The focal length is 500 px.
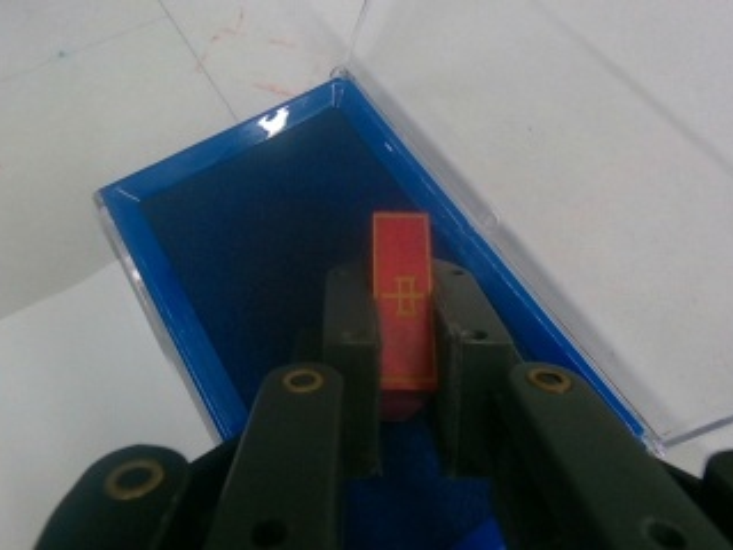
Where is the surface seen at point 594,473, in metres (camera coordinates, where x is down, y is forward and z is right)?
(0.021, 0.054, 0.024)

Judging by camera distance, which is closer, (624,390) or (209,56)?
(624,390)

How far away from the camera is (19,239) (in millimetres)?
149

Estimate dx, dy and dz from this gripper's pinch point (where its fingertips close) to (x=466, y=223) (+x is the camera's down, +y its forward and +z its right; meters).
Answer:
(-0.020, 0.023, 0.022)

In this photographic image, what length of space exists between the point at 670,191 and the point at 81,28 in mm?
220

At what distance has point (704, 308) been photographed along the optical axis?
0.148m

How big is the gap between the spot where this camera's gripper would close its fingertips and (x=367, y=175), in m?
0.047

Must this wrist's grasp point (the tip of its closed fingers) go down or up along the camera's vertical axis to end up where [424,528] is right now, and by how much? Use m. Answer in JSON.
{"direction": "down", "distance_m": 0.048}

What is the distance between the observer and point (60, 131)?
0.166 meters

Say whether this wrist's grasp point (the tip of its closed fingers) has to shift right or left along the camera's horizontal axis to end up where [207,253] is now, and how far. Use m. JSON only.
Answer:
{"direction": "left", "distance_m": 0.048}

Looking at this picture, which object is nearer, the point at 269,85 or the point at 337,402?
the point at 337,402

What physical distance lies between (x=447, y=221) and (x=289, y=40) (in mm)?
103

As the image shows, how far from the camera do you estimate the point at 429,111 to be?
0.571 feet

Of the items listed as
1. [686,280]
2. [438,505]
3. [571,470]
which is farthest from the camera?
[686,280]

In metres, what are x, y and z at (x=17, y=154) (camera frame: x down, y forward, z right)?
(-0.040, 0.162, -0.117)

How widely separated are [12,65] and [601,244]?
8.44 inches

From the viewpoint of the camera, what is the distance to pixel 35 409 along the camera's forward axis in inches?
5.06

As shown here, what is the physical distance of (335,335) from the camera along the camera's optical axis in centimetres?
7.8

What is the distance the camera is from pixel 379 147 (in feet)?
0.481

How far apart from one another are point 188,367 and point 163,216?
0.044 m

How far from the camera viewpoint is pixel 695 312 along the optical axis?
147mm

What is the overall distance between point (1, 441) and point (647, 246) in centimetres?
19.1

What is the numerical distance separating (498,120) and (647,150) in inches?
1.99

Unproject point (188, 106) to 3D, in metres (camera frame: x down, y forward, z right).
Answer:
(-0.059, 0.172, -0.062)

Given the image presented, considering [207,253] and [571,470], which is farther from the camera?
[207,253]

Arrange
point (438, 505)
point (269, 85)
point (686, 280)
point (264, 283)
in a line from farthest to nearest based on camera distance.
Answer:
1. point (269, 85)
2. point (686, 280)
3. point (264, 283)
4. point (438, 505)

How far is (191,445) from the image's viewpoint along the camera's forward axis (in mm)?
126
